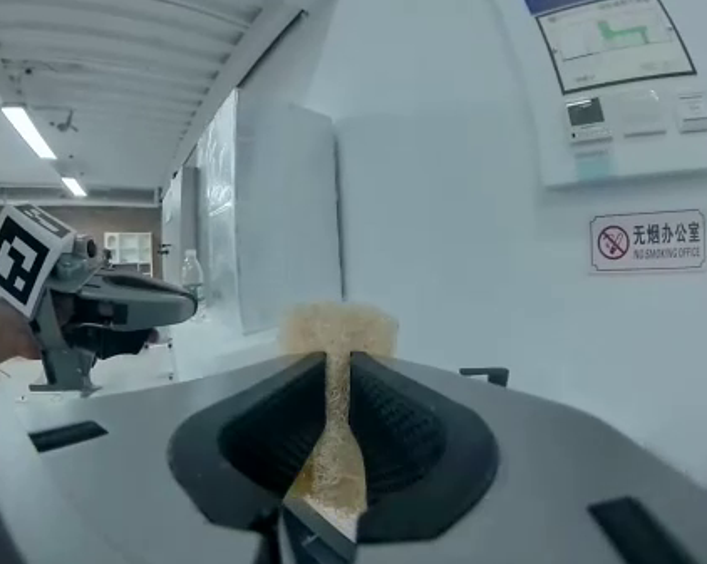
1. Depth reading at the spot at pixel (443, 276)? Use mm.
635
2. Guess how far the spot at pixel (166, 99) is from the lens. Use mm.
1580
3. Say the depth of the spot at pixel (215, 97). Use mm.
1584
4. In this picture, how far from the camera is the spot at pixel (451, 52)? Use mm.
482
